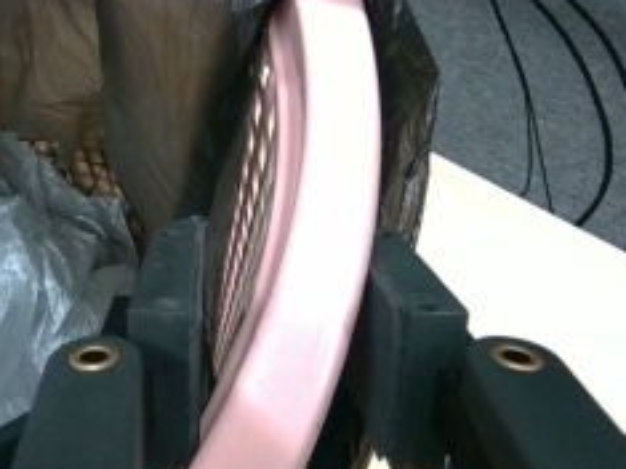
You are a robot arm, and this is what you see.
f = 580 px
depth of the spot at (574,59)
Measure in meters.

1.298 meters

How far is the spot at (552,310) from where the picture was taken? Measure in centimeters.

35.9 centimeters

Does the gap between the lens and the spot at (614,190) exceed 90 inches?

no

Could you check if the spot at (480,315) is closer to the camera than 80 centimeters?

yes

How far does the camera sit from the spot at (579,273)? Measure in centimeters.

37.1 centimeters

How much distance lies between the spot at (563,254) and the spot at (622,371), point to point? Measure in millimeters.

72 millimeters

